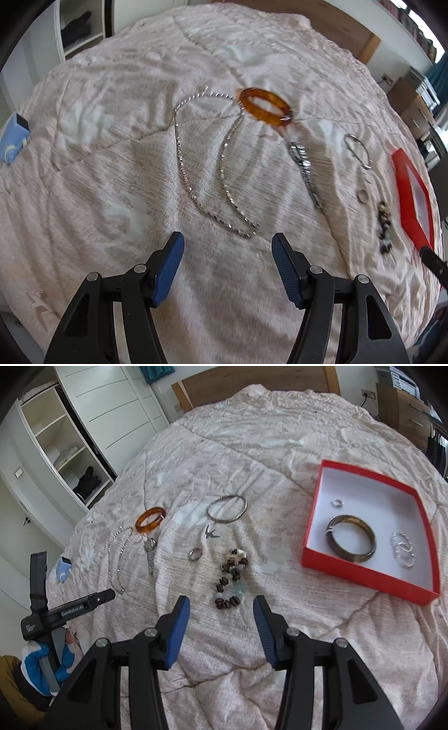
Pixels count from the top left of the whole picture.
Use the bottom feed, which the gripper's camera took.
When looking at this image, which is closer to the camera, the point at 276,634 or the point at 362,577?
the point at 276,634

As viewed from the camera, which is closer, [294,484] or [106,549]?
[294,484]

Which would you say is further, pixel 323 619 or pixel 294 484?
pixel 294 484

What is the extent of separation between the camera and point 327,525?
198 millimetres

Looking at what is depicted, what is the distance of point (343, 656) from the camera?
0.05 metres

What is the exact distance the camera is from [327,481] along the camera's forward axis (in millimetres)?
248

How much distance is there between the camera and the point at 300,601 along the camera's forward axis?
162mm

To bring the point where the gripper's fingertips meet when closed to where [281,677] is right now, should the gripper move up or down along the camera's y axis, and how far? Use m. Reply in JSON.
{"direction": "down", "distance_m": 0.076}

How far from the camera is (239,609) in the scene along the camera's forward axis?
7.12 inches

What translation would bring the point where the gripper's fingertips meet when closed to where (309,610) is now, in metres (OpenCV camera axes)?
(0.087, 0.020, 0.021)

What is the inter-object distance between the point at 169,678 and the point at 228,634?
9.7 centimetres

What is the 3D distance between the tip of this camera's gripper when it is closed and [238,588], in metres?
0.07

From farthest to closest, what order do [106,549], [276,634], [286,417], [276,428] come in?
[286,417], [276,428], [106,549], [276,634]

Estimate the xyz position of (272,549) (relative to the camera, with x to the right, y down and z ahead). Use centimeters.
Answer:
(6.2, -0.6, 20.7)

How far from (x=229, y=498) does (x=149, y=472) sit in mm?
456

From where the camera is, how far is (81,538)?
45.5 cm

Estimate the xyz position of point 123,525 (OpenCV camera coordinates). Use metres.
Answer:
(-0.233, -0.069, 0.358)

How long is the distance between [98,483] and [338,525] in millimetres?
1547

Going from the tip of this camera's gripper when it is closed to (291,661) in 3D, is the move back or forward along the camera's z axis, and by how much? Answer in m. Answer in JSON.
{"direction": "back", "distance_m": 0.073}

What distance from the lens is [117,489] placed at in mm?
641

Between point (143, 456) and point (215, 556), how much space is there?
36.17 inches

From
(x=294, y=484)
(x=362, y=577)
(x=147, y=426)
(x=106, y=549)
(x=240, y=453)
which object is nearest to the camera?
(x=362, y=577)

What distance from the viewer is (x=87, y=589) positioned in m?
0.30

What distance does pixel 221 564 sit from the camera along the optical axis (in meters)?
0.22

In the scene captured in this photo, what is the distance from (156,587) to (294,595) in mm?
182

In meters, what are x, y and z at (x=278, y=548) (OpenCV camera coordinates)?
(0.070, -0.008, 0.206)

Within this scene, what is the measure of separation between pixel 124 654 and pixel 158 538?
0.819 feet
